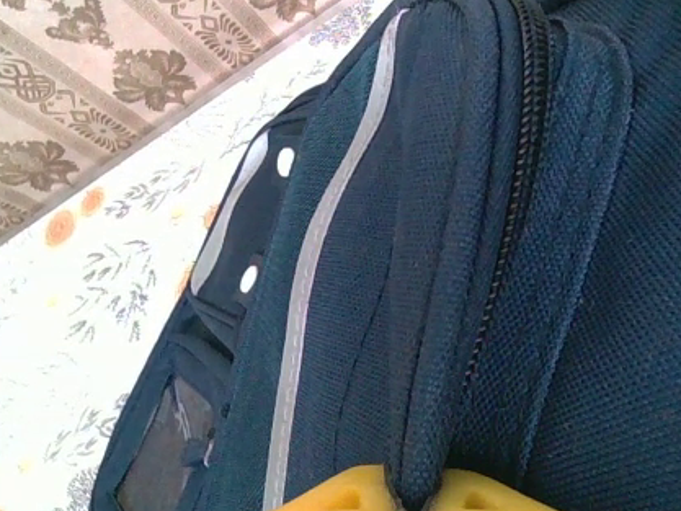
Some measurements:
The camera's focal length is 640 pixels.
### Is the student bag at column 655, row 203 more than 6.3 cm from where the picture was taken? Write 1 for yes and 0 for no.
1

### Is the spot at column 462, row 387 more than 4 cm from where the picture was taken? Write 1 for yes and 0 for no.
1

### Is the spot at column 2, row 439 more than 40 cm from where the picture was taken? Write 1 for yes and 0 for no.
1

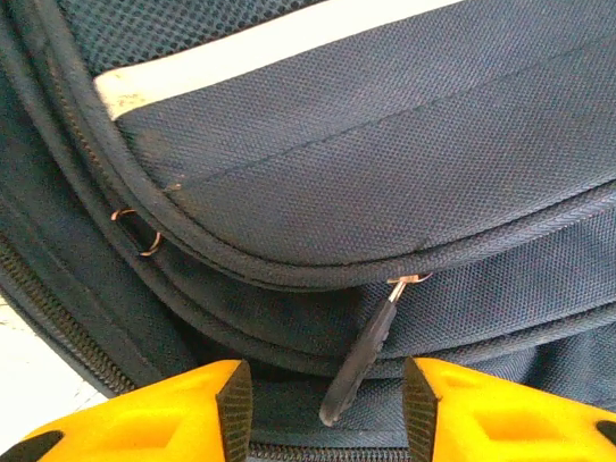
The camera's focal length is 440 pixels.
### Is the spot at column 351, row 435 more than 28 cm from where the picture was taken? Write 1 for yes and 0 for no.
0

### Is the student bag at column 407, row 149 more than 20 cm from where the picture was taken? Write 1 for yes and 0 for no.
0

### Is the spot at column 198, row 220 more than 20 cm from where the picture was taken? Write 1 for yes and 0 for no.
0

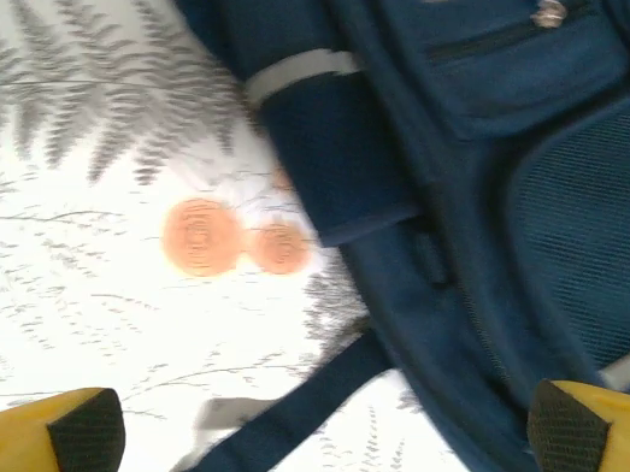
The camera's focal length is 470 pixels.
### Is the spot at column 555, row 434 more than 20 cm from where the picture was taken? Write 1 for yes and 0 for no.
0

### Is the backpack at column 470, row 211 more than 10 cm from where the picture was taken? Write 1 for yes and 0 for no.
1

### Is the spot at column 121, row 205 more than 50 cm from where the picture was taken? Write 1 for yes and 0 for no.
0

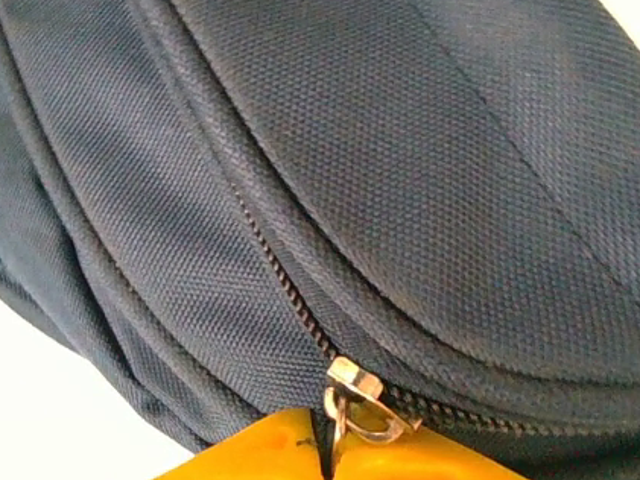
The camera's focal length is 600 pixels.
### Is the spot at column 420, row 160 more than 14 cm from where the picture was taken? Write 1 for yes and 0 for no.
0

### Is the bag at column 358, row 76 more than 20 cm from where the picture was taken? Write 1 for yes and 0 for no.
0

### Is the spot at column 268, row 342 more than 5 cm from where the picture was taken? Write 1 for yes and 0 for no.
1

